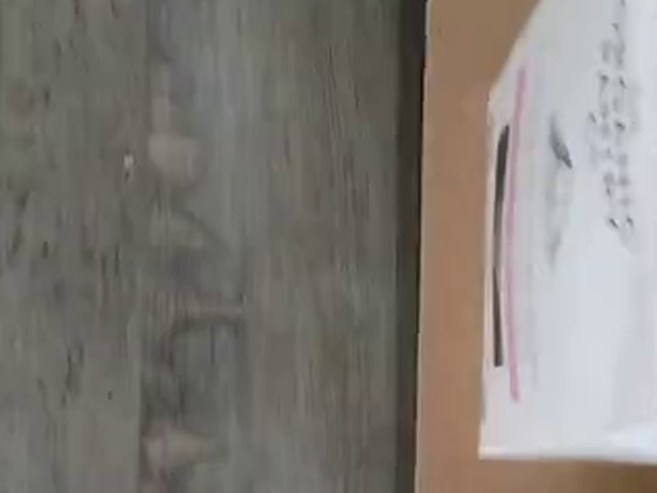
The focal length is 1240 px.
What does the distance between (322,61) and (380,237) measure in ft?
0.233

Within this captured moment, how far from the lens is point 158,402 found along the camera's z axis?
0.455m

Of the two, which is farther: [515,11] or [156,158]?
[156,158]

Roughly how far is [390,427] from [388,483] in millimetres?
21

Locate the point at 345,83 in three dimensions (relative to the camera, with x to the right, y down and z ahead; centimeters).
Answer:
(0.6, -6.2, 48.4)

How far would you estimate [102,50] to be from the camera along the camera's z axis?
0.479m

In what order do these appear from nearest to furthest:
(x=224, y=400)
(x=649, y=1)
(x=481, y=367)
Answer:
(x=649, y=1) → (x=481, y=367) → (x=224, y=400)

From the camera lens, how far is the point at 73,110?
0.473 meters

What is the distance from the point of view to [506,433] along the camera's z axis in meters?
0.342

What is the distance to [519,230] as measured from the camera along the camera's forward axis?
0.327 meters

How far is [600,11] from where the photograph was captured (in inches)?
10.24

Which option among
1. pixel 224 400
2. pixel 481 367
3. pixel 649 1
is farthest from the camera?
pixel 224 400

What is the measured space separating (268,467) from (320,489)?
0.021m

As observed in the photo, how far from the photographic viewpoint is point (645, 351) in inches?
8.66

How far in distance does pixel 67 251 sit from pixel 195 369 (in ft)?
0.209

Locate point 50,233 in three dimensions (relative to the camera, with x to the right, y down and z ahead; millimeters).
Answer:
(-102, -5, 464)

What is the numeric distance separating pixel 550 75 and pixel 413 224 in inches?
6.82

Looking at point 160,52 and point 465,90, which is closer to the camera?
point 465,90

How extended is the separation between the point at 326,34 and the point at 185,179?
0.078 meters

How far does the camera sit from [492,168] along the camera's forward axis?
0.391m

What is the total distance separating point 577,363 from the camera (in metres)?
0.267

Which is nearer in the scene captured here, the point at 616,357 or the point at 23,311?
the point at 616,357

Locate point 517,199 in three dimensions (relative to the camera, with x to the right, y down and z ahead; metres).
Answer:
(0.050, -0.012, 0.334)
